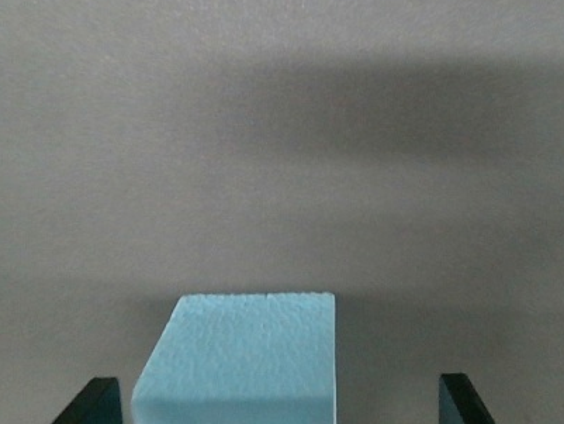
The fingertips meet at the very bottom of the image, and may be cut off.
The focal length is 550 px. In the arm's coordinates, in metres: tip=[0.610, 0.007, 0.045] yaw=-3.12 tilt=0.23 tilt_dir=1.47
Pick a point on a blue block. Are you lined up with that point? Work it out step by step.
Blue block: at (238, 403)
Spot straight below the gripper: (282, 411)
Error right in the image ~ -0.010 m
Error up in the image ~ 0.015 m
Image right, in the arm's axes = (cos(yaw), sin(yaw)) = (cos(-3.12), sin(-3.12)) = (-1.000, -0.022)
Image up, in the arm's axes = (-sin(yaw), cos(yaw)) = (0.022, -1.000)
Move = error right * image right + error up * image up = -0.010 * (-1.000, -0.022) + 0.015 * (0.022, -1.000) = (0.010, -0.015) m
Goal = tip + move = (0.610, 0.007) + (0.010, -0.015) = (0.620, -0.008) m
Length of the move = sqrt(0.010**2 + (-0.015)**2) = 0.018 m
Lined up (within 0.02 m)? 0.018 < 0.02, so yes
